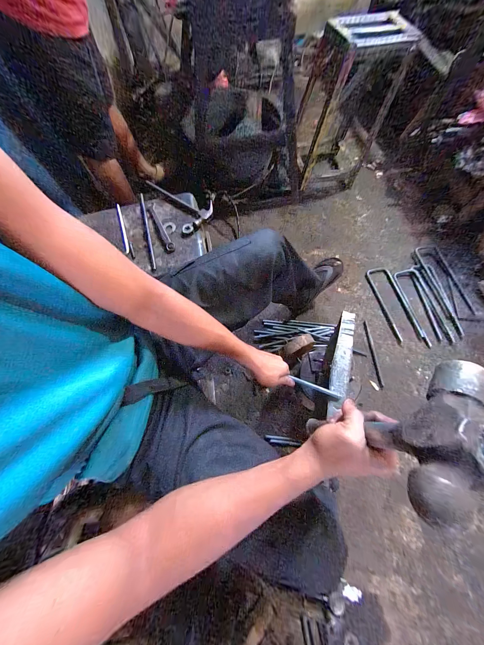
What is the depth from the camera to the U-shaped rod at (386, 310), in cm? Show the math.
Edges: (378, 268), (420, 341)
Physical size parallel to the image plane ≈ 39.6 cm
Size in the image = √((420 - 378)² + (341 - 268)²) = 84 px
Focal length ≈ 220 px
Depth = focal length · physical size / size in the image = 220 · 39.6 / 84 = 103.7 cm
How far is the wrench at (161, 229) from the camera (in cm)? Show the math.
Edges: (150, 204), (172, 252)
Physical size parallel to the image plane ≈ 17.1 cm
Size in the image = √((172 - 150)² + (252 - 204)²) = 53 px
Depth = focal length · physical size / size in the image = 220 · 17.1 / 53 = 71.0 cm
